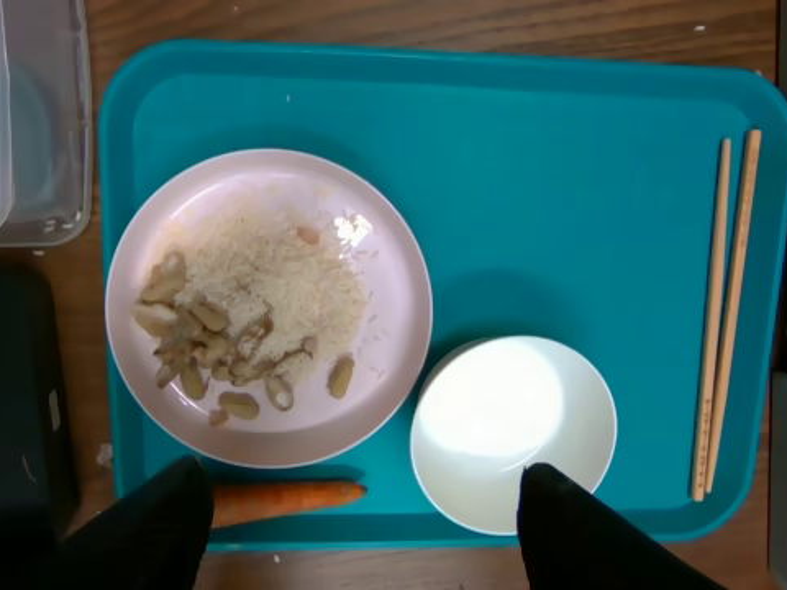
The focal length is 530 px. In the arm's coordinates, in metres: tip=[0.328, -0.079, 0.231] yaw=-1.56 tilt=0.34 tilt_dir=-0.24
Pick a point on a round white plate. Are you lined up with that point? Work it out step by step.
Round white plate: pixel (276, 177)
Going straight down, the gripper lands at: (333, 304)
Offset right in the image ≈ -0.032 m
Offset up in the image ≈ 0.073 m
Image right, in the arm's axes = (cos(yaw), sin(yaw)) = (cos(-1.56), sin(-1.56)) = (0.011, -1.000)
Image up, in the arm's axes = (-sin(yaw), cos(yaw)) = (1.000, 0.011)
Move = offset right · image right + offset up · image up = -0.032 · (0.011, -1.000) + 0.073 · (1.000, 0.011) = (0.073, 0.033) m
Target = tip + move = (0.328, -0.079) + (0.073, 0.033) = (0.401, -0.046) m
Distance to move = √(0.073² + 0.033²) = 0.080 m
Lined up (within 0.02 m)? 0.080 ≥ 0.02, so no
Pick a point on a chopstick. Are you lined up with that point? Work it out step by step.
Chopstick: pixel (746, 197)
Going straight down, the gripper lands at: (333, 304)
Offset right in the image ≈ 0.261 m
Offset up in the image ≈ 0.066 m
Image right, in the arm's axes = (cos(yaw), sin(yaw)) = (cos(-1.56), sin(-1.56)) = (0.011, -1.000)
Image up, in the arm's axes = (-sin(yaw), cos(yaw)) = (1.000, 0.011)
Move = offset right · image right + offset up · image up = 0.261 · (0.011, -1.000) + 0.066 · (1.000, 0.011) = (0.069, -0.260) m
Target = tip + move = (0.328, -0.079) + (0.069, -0.260) = (0.397, -0.339) m
Distance to move = √(0.069² + (-0.260)²) = 0.269 m
Lined up (within 0.02 m)? 0.269 ≥ 0.02, so no
